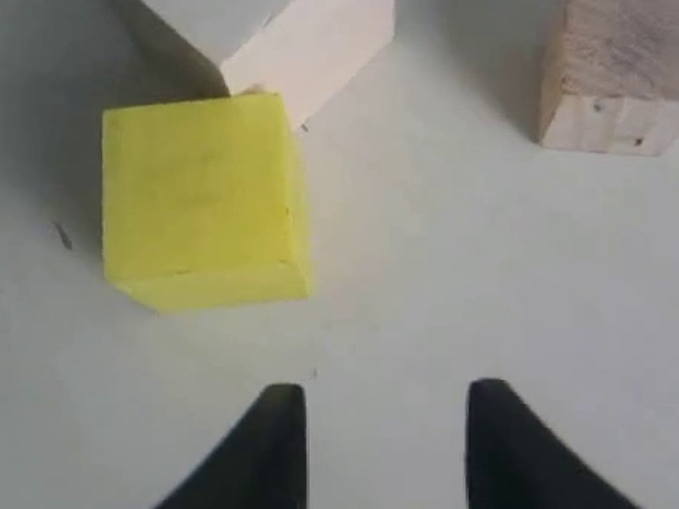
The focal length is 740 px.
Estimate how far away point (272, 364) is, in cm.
28.2
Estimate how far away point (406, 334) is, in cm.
28.4
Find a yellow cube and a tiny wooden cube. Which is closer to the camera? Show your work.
Yellow cube: pixel (205, 198), depth ~ 23.4 cm
Tiny wooden cube: pixel (625, 63), depth ~ 25.9 cm
Comparison: 23.4 < 25.9
Answer: yellow cube
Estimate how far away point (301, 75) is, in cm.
27.5
